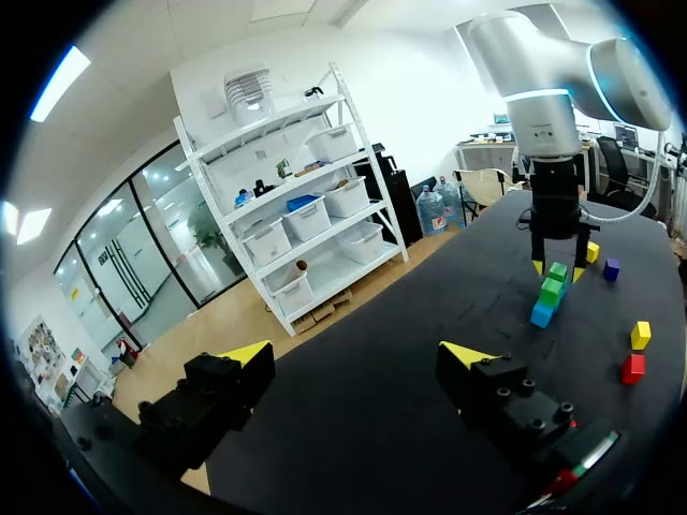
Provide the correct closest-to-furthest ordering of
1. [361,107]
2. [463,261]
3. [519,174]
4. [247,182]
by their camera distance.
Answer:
[519,174]
[463,261]
[247,182]
[361,107]

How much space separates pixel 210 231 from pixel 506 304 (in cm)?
303.7

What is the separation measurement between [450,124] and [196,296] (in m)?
3.95

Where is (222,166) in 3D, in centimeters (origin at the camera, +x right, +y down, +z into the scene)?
(-100.0, -72.7, 140.1)

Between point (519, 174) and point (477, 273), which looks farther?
point (477, 273)

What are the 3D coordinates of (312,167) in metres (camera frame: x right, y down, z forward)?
(-0.267, -0.612, 1.362)

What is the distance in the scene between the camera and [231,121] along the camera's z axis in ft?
4.10

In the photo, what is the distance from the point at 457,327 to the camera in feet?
1.07

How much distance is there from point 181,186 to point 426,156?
2.94m

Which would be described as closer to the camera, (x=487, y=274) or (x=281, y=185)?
(x=487, y=274)

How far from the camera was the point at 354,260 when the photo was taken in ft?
6.05

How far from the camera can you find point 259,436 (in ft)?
0.84

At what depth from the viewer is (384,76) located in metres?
1.74

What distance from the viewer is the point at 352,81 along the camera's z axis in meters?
1.66

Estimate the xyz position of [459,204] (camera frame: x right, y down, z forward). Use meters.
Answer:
(0.974, -0.532, 1.871)

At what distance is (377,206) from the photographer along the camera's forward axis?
5.314 feet

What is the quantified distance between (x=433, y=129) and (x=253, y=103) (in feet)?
6.30

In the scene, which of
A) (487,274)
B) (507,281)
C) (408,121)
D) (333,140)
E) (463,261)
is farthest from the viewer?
(408,121)

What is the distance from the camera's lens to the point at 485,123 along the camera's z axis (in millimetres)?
2008

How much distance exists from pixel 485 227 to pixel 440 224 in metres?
1.55

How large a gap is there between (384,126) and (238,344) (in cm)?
243.3

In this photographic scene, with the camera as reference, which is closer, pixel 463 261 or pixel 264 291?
pixel 463 261

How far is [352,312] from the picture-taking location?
0.46 metres
